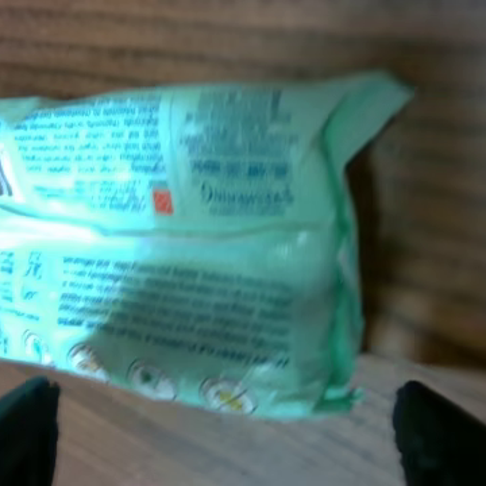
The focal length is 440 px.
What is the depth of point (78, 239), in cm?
10.6
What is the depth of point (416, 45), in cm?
9.0
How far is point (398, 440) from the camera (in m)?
0.095
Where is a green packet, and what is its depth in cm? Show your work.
Position in the image: (155, 204)
Endpoints: (174, 86), (196, 406)
Size in the image = sqrt((196 - 174)^2 + (406 - 86)^2) = 321 px
Physical size: about 6.9 cm
Distance from the camera = focal length * physical size / size in the image = 440 * 6.9 / 321 = 9.5 cm
